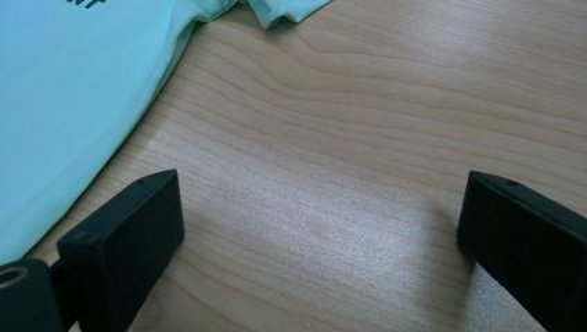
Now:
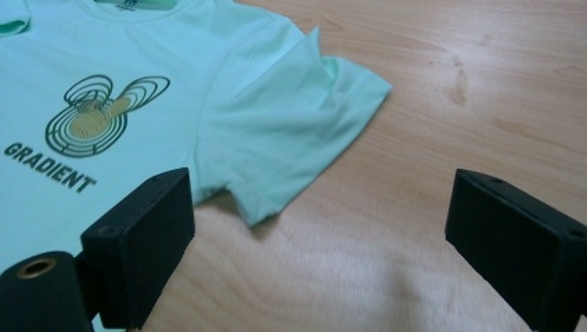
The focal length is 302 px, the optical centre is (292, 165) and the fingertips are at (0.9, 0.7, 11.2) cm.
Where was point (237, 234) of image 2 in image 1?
[256, 40]
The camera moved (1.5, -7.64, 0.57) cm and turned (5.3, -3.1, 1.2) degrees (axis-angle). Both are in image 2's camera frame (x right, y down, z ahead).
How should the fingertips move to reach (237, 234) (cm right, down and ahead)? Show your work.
In image 1: (256, 40)
Lens distortion: small
Corrected for the turn = (256, 40) rotated by (-5.3, 3.1, -1.2) degrees = (271, 73)
Disparity in y = 73 − 234 = -161 px
Pixels from centre = 73 − 165 = -92 px
Depth = (focal length × move down − pixels from centre × move ahead) ÷ disparity = (302 × (-7.64) − (-92) × 0.57) ÷ (-161) = (-2307.28 − (-52.44)) ÷ (-161) = -2254.84 ÷ (-161) = 14.0 cm
Right of the camera = (x − centre x) × depth ÷ focal length = (237 − 292) × 14.0 ÷ 302 = -2.5 cm
Down from the camera = (y − centre y) × depth ÷ focal length = (234 − 165) × 14.0 ÷ 302 = 3.2 cm
Offset = (right, down, depth) − fingertips = (-2.5, 3.2, 14.0) − (0.9, 0.7, 11.2) = (-3.4, 2.5, 2.8) cm
Is that point where the fingertips would close? no
